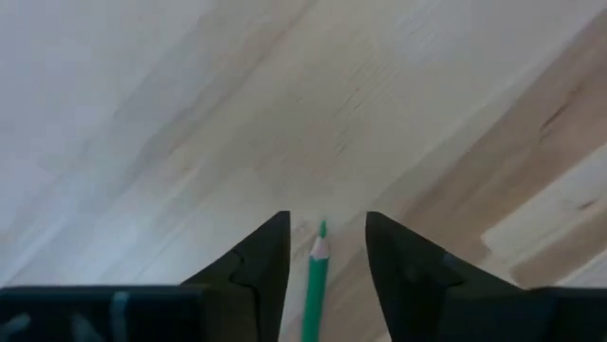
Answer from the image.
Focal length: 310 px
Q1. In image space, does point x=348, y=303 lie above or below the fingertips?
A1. below

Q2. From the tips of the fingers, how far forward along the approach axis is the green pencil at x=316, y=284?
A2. ~1 centimetre

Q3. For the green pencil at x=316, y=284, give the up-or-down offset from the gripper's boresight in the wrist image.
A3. 3 centimetres down

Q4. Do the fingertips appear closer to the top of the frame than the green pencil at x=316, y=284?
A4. yes

